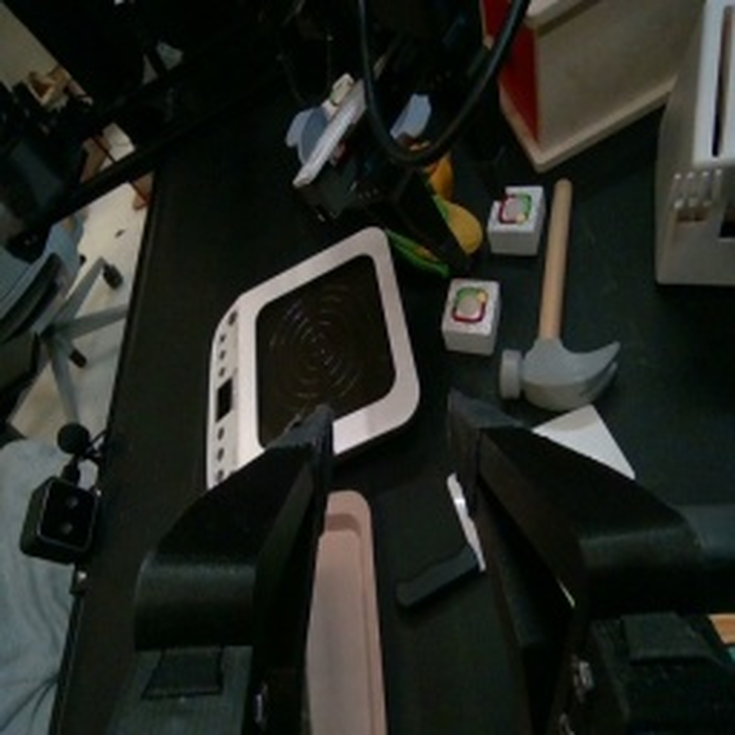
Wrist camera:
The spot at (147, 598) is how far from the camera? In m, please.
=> 0.074 m
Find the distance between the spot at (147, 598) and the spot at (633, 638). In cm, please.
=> 7.8 cm
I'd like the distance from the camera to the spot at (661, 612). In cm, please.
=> 7.0 cm
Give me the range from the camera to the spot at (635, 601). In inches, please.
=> 2.7 in
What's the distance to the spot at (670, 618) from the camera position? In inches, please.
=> 2.7 in
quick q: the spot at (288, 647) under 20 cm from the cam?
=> yes
